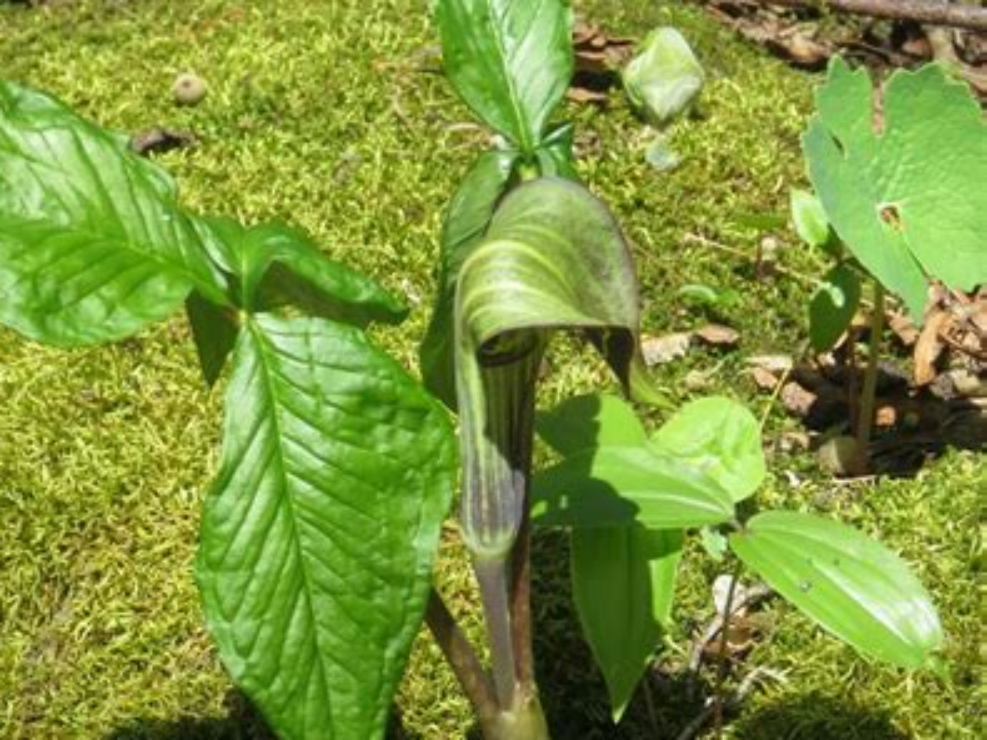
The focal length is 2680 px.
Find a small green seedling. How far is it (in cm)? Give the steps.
Pixel: (715, 503)
Edges: (540, 473), (940, 633)
Span in the image = √((940 − 540)² + (633 − 473)²) = 431 px
Real span ≈ 10.4 cm
Distance from the camera = focal length × real span / span in the image = 2680 × 10.4 / 431 = 64.7 cm
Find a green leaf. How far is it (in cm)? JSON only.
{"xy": [323, 536], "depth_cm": 55.5}
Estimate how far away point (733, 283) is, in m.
0.854
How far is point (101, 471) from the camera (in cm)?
79.2
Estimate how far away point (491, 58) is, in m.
0.606
